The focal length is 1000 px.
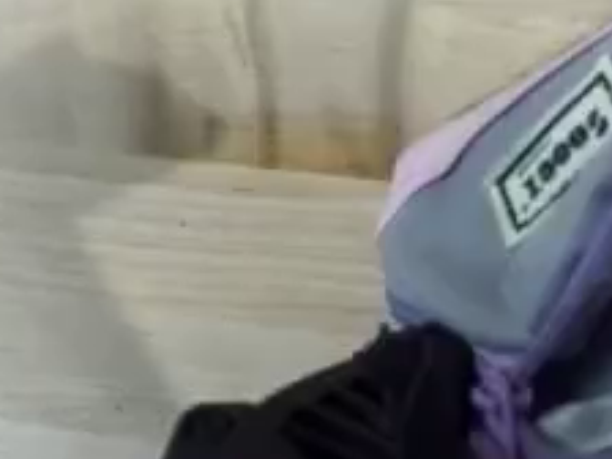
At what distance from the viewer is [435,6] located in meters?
0.251

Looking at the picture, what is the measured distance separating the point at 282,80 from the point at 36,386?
0.434 feet

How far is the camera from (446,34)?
252 mm

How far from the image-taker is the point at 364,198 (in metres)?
0.273

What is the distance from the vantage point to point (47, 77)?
11.82 inches

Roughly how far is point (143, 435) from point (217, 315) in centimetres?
5.2

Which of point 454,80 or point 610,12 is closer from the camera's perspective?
point 610,12

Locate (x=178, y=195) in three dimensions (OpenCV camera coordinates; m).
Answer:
(-0.034, -0.009, 0.295)

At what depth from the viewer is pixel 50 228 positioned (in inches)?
12.42

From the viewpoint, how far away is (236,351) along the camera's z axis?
304mm

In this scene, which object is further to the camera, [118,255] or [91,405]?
[91,405]

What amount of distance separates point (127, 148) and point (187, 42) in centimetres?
3.7

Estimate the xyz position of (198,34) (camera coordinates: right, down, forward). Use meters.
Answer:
(-0.027, -0.051, 0.279)

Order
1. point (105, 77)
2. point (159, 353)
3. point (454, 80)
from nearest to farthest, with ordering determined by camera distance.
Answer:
1. point (454, 80)
2. point (105, 77)
3. point (159, 353)

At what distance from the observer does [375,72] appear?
10.33 inches

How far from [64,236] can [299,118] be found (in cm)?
8.4

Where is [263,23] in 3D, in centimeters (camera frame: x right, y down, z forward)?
(-1.0, -5.3, 27.1)

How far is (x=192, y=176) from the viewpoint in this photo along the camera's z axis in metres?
0.292

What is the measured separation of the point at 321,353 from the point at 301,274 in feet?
0.080

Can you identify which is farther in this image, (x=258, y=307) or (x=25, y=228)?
(x=25, y=228)

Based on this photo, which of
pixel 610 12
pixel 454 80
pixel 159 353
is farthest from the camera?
pixel 159 353

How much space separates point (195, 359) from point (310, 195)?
66mm

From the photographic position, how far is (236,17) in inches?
10.75
